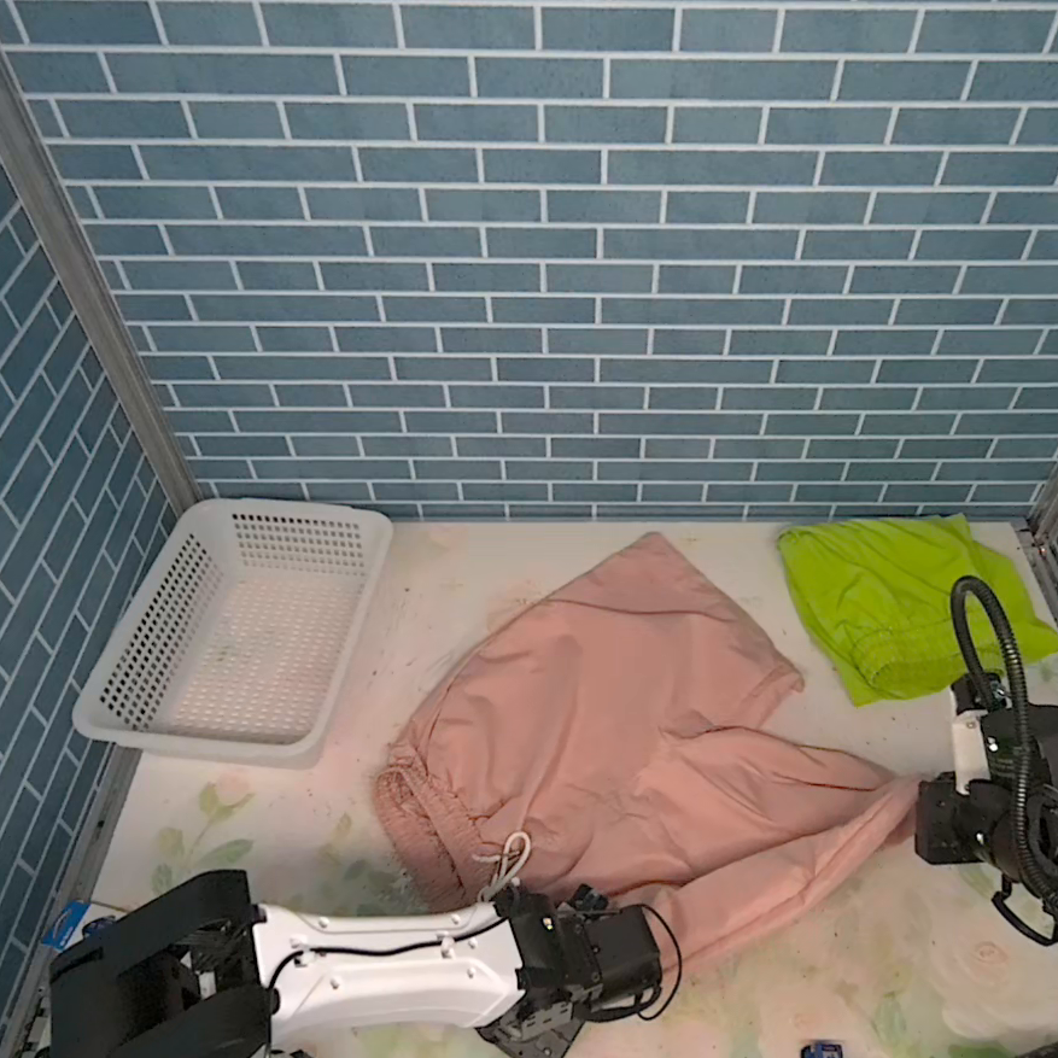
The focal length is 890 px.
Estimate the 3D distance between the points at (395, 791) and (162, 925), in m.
0.51
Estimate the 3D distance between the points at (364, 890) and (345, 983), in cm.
45.6
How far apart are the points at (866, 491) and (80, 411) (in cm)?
100.3
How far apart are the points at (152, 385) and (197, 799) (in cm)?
51.9
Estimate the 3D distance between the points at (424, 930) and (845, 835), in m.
0.41
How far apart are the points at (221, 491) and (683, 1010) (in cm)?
91.7
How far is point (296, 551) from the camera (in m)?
1.16
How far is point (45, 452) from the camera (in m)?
0.94
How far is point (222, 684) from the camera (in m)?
1.08
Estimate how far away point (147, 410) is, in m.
1.11
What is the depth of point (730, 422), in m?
1.16
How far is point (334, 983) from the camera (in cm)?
47.2
